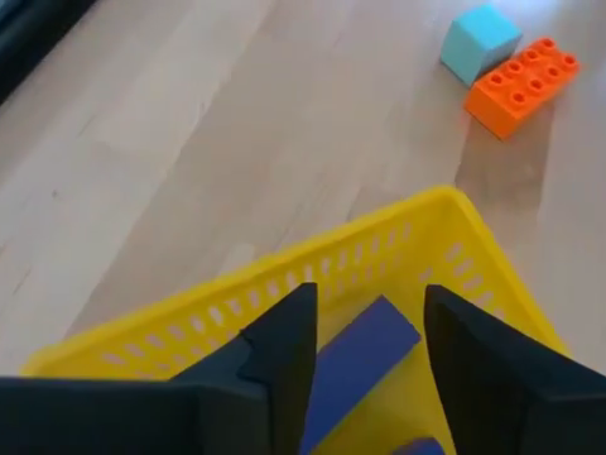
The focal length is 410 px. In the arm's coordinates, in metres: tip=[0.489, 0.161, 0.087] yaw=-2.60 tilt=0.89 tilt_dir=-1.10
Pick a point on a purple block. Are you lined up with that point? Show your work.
Purple block: pixel (361, 346)
Spot straight below the gripper: (349, 355)
Gap right in the picture ≈ 0.005 m
Gap up in the picture ≈ 0.004 m
Picture right, in the arm's axes = (cos(yaw), sin(yaw)) = (cos(-2.60), sin(-2.60)) = (-0.857, -0.516)
Picture up, in the arm's axes = (-sin(yaw), cos(yaw)) = (0.516, -0.857)
Move = gap right × picture right + gap up × picture up = 0.005 × (-0.857, -0.516) + 0.004 × (0.516, -0.857) = (-0.002, -0.006) m
New position = tip + move = (0.489, 0.161) + (-0.002, -0.006) = (0.487, 0.155) m
Length of the move = √((-0.002)² + (-0.006)²) = 0.006 m
Lined up (within 0.02 m)? 0.006 < 0.02, so yes
